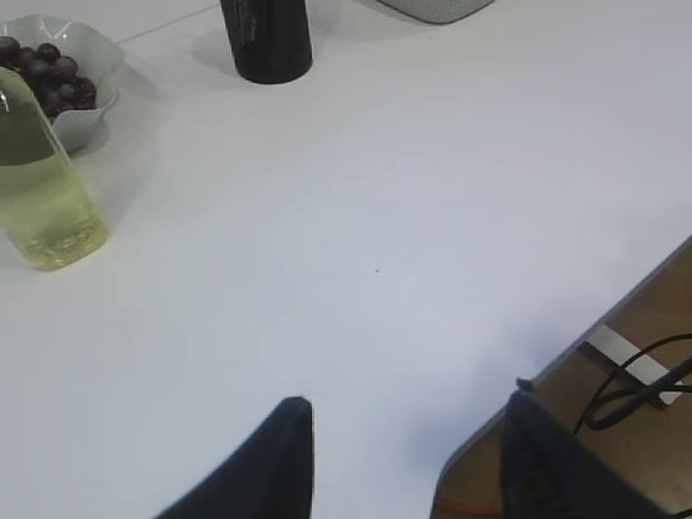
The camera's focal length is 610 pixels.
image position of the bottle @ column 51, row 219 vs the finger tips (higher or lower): higher
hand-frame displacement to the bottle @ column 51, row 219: left by 25cm, then down by 5cm, then forward by 32cm
